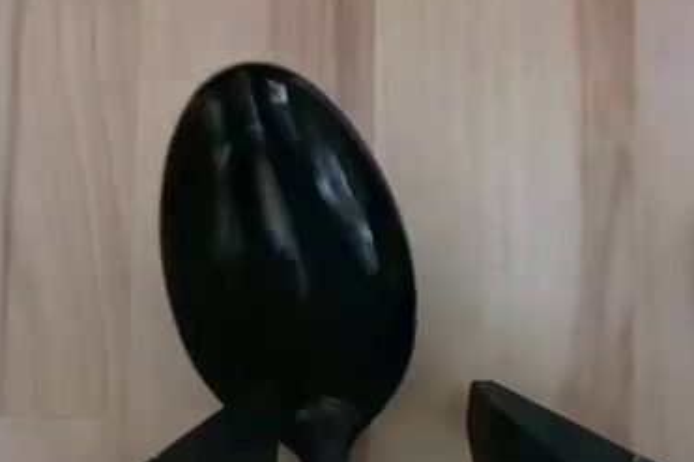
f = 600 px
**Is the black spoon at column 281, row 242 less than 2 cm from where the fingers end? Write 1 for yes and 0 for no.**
0

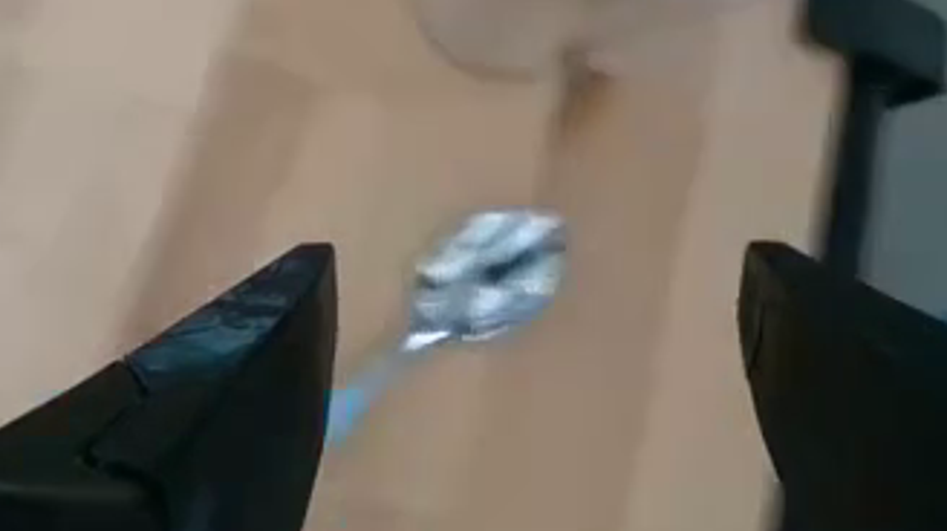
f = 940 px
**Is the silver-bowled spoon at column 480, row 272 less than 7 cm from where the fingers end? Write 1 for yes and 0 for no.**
0

